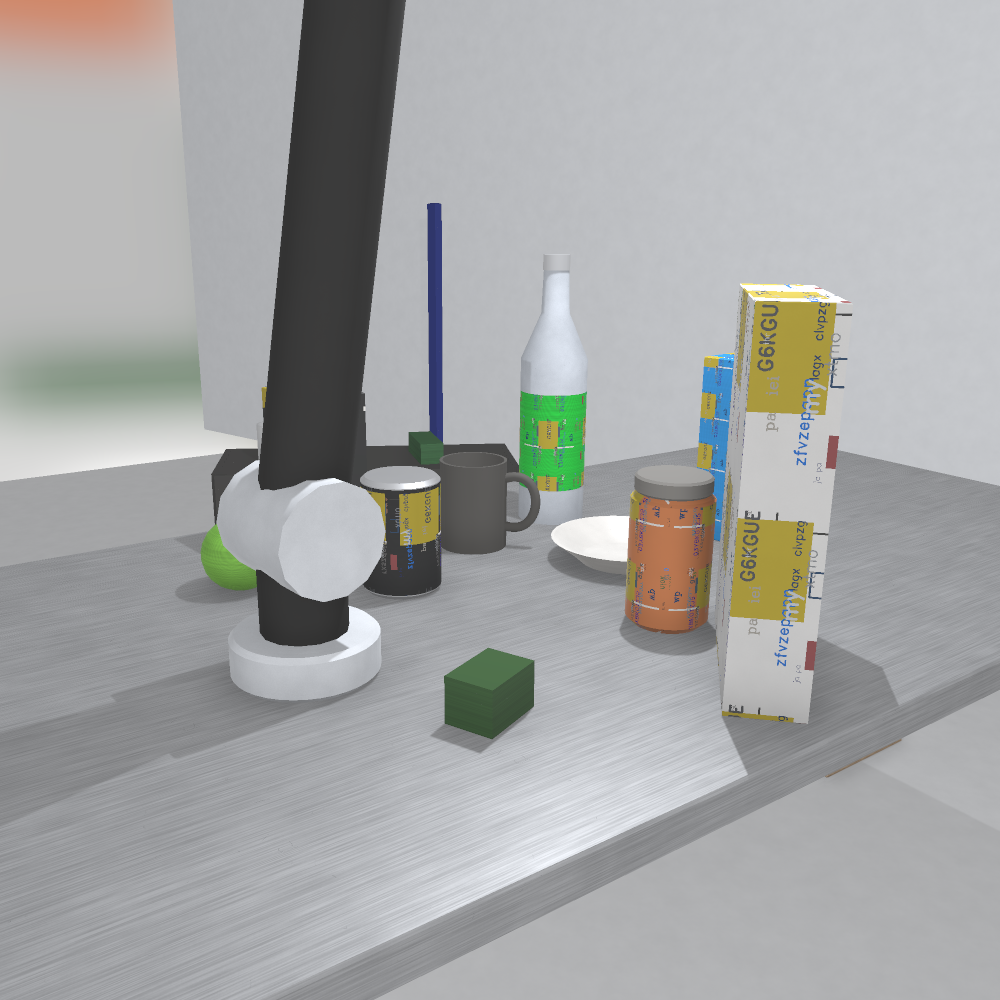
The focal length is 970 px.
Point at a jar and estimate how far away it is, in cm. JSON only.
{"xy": [670, 548], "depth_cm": 79.7}
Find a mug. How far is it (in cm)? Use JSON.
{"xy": [479, 502], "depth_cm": 100.1}
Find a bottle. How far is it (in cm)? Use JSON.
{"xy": [553, 404], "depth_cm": 108.0}
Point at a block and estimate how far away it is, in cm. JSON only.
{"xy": [489, 692], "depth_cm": 64.4}
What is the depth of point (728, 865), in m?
2.02
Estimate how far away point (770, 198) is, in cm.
370.4
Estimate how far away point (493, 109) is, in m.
4.37
